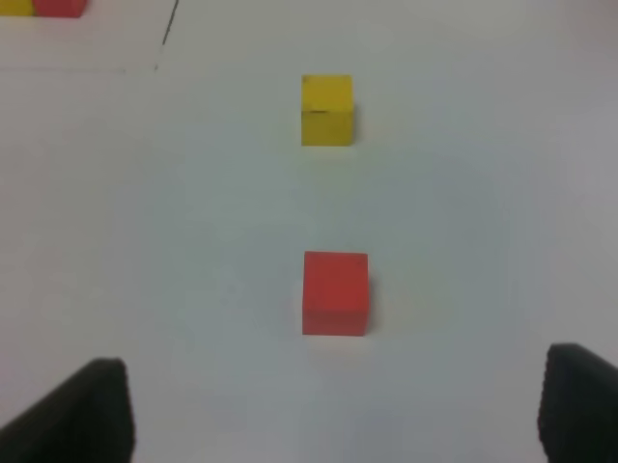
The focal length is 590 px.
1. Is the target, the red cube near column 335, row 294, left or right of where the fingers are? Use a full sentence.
Compared with the jaws, the red cube near column 335, row 294 is off to the right.
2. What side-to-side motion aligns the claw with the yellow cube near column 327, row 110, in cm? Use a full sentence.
The left/right gap between the gripper fingers and the yellow cube near column 327, row 110 measures 2.1 cm to the right.
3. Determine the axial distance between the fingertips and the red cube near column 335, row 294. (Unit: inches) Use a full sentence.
The approach depth from the fingertips to the red cube near column 335, row 294 is about 8.4 in.
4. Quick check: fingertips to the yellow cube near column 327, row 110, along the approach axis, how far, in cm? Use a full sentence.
Along where the gripper points, the separation between its tips and the yellow cube near column 327, row 110 is 35.0 cm.
